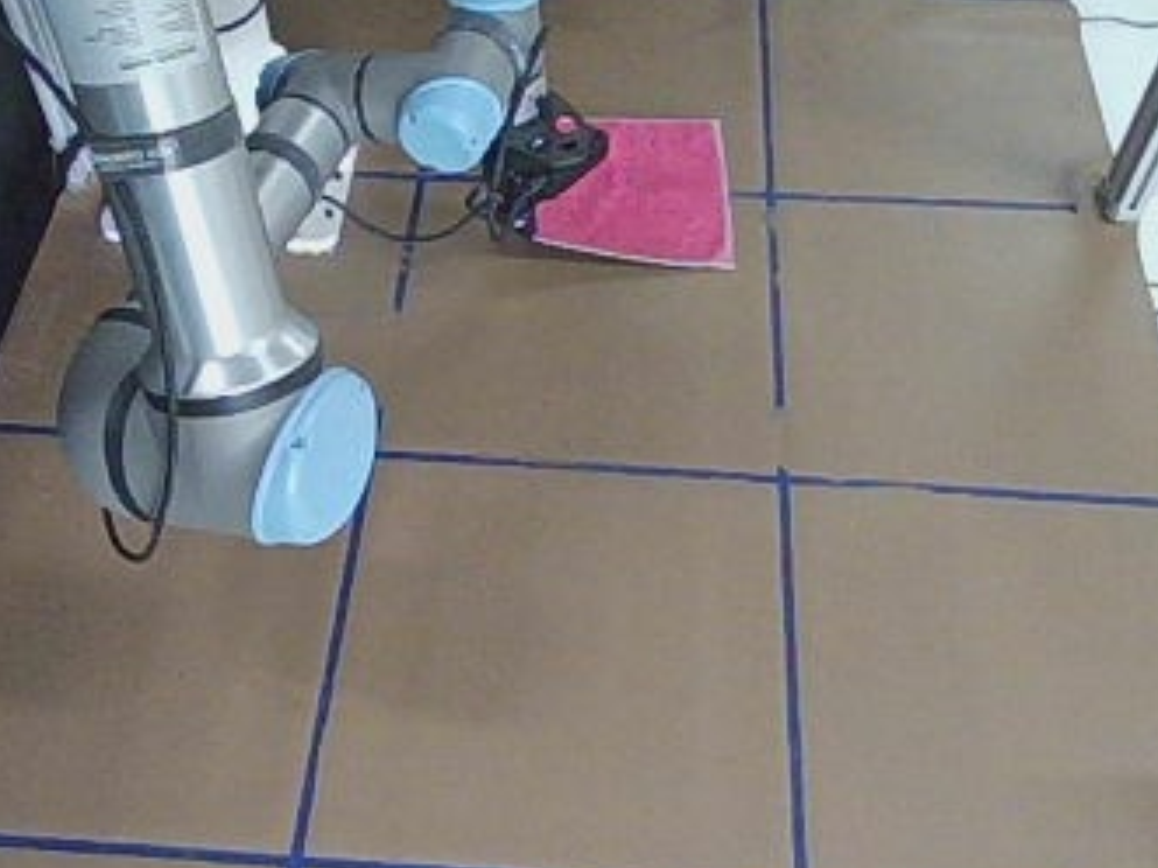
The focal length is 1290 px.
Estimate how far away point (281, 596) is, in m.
1.159
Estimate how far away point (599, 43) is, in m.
1.627
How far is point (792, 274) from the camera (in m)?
1.394
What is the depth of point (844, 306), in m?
1.364
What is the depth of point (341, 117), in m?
1.088
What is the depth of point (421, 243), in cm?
141.4
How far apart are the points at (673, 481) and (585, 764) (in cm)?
30.1
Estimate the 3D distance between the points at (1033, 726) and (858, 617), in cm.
16.9
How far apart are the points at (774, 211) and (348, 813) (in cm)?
81.9
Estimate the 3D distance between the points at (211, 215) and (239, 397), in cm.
10.9
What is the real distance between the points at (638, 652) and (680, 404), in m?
0.285
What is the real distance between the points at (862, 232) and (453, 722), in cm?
73.7
